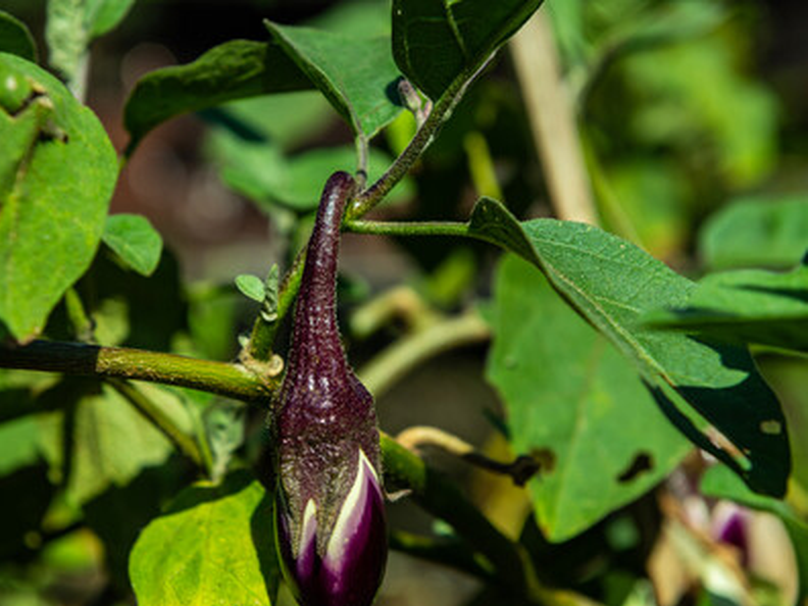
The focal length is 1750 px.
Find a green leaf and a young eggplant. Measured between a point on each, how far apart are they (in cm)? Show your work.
Green leaf: at (658, 351), depth ≈ 33.7 cm
Young eggplant: at (325, 458), depth ≈ 33.1 cm
Gap across the image ≈ 6.7 cm
Depth gap = 33.7 − 33.1 = 0.6 cm
Total distance = √(gap across the image² + depth gap²) = √(6.7² + 0.6²) = 6.7 cm
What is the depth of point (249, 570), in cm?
35.8
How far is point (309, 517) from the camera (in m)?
0.331
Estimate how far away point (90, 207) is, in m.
0.320
